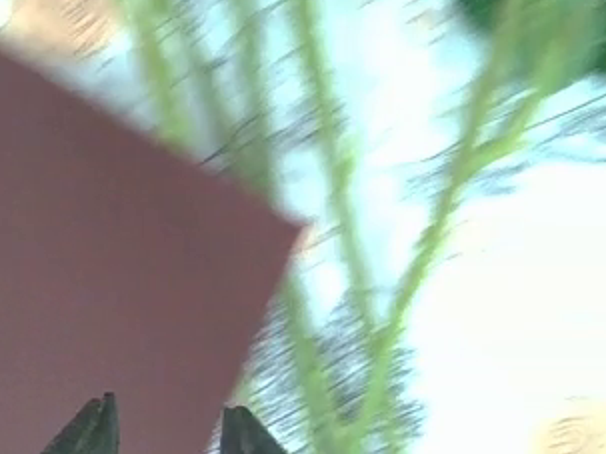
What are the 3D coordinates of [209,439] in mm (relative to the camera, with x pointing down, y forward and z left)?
(68, 245, 30)

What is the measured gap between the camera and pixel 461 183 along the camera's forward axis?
239mm

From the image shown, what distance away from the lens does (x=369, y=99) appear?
0.24m

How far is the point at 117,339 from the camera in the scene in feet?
0.81

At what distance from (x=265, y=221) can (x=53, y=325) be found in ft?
0.25

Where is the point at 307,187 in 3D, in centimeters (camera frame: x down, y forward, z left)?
(-1.2, 24.1, -0.1)

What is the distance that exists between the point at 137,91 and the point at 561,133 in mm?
123

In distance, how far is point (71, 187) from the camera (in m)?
0.24

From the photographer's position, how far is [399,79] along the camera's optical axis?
23.9 cm

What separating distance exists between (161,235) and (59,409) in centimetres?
6.8

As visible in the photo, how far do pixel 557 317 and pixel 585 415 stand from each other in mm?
30

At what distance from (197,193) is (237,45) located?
1.78 inches

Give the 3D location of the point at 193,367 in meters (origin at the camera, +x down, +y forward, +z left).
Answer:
(0.044, 0.245, 0.035)

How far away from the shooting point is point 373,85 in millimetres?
239

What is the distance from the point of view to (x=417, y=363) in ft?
0.79

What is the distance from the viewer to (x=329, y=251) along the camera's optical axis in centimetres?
24.1

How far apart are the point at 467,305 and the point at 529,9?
8.3 cm

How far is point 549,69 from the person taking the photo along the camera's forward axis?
0.24 meters
